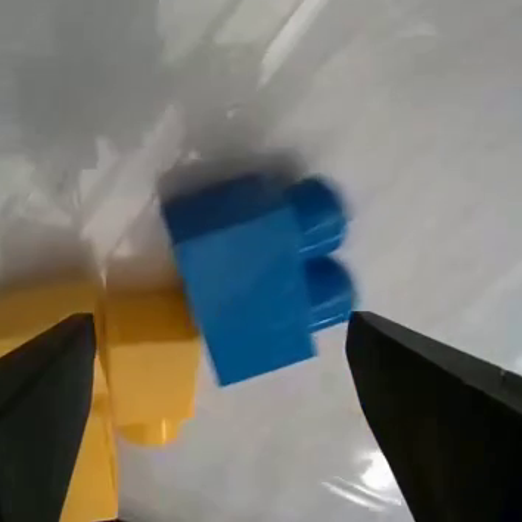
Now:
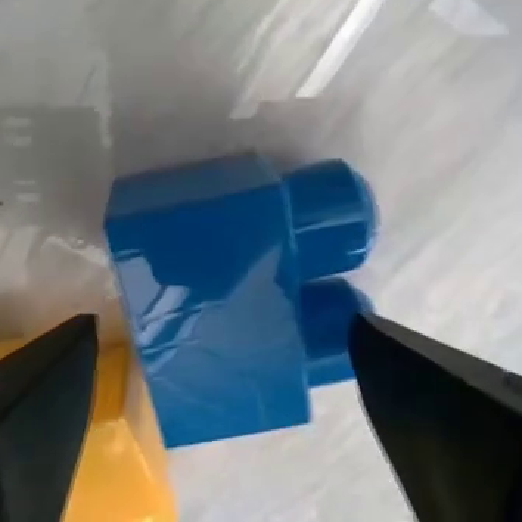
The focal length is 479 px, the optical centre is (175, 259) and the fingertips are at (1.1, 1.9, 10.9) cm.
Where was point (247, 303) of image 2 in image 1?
[267, 289]
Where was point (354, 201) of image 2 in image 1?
[333, 206]
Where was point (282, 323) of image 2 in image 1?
[290, 297]
